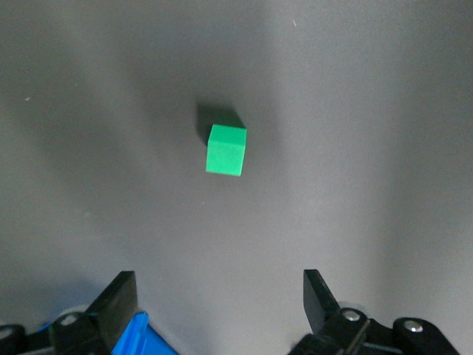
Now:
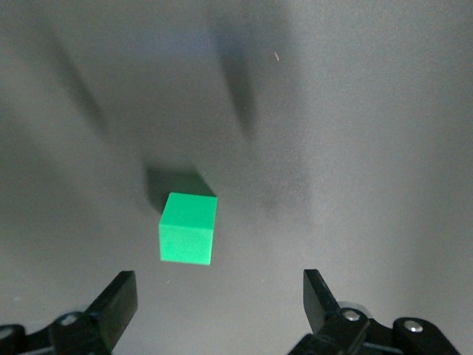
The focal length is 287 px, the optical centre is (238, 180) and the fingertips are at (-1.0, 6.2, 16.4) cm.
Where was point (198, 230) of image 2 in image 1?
[235, 146]
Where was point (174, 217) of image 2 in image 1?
[218, 136]
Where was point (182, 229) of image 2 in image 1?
[224, 145]
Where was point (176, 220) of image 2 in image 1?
[220, 138]
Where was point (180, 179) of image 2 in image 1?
[221, 114]
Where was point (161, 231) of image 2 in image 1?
[209, 147]
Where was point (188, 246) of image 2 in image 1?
[226, 159]
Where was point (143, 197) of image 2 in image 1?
[193, 128]
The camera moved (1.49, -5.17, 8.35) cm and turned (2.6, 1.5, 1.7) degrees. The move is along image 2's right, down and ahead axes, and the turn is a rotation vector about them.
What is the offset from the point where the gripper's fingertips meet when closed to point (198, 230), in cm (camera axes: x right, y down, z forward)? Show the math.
Same point in image 1: (235, 146)
Lens distortion: small
Corrected for the turn = (235, 146) rotated by (-2.6, -1.5, -1.7) degrees = (227, 159)
Parallax in y = 159 − 230 = -71 px
Pixels from centre = 159 − 180 = -21 px
Depth = (focal length × move down − pixels from centre × move ahead) / parallax = (287 × (-5.17) − (-21) × 8.35) / (-71) = (-1483.79 − (-175.35)) / (-71) = -1308.44 / (-71) = 18.4 cm
Right of the camera = (x − centre x) × depth / focal length = (198 − 238) × 18.4 / 287 = -2.6 cm
Down from the camera = (y − centre y) × depth / focal length = (230 − 180) × 18.4 / 287 = 3.2 cm
From the fingertips = (right, down, depth) − fingertips = (-2.6, 3.2, 18.4) − (-1.0, 6.2, 16.4) = (-1.6, -3.0, 2.0) cm
Is that point where the fingertips would close? no
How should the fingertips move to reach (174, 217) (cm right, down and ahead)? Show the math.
Same point in image 1: (218, 136)
Lens distortion: small
Corrected for the turn = (218, 136) rotated by (-2.6, -1.5, -1.7) degrees = (209, 150)
Parallax in y = 150 − 217 = -67 px
Pixels from centre = 150 − 180 = -30 px
Depth = (focal length × move down − pixels from centre × move ahead) / parallax = (287 × (-5.17) − (-30) × 8.35) / (-67) = (-1483.79 − (-250.5)) / (-67) = -1233.29 / (-67) = 18.4 cm
Right of the camera = (x − centre x) × depth / focal length = (174 − 238) × 18.4 / 287 = -4.1 cm
Down from the camera = (y − centre y) × depth / focal length = (217 − 180) × 18.4 / 287 = 2.4 cm
From the fingertips = (right, down, depth) − fingertips = (-4.1, 2.4, 18.4) − (-1.0, 6.2, 16.4) = (-3.1, -3.8, 2.0) cm
Is that point where the fingertips would close? no
